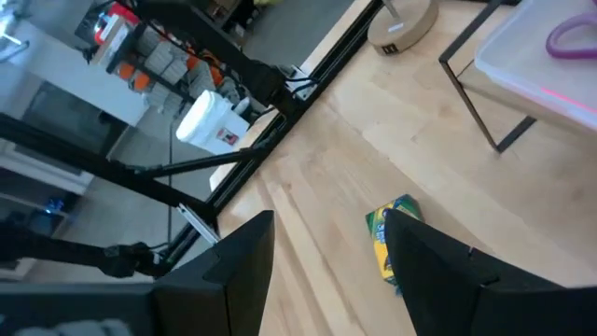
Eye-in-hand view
Is the scissors sitting left or right of the fingertips?
Answer: right
How far is the scissors from me, looking through this camera? (Unit: inches) Leave out the unit.
Answer: 8.9
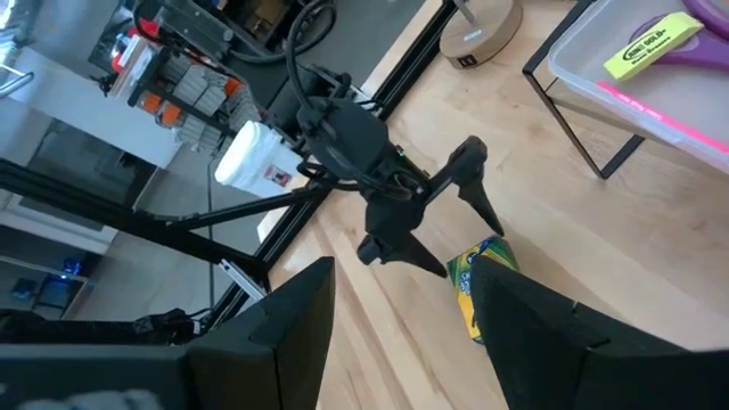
Is the yellow eraser sitting left or right of the fingertips?
Answer: right
How far is the yellow eraser from me, looking through this camera? (Unit: inches) Leave out the unit.
Answer: 8.9
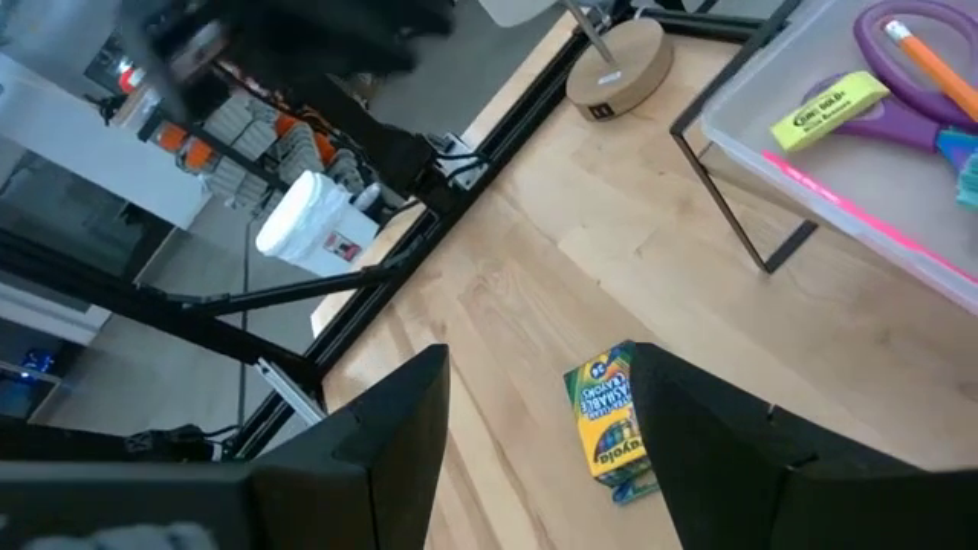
Is the orange pencil sitting left or right of the fingertips?
Answer: right
How far is the scissors from me, looking through this camera? (Unit: inches) Leave out the unit.
Answer: 8.8
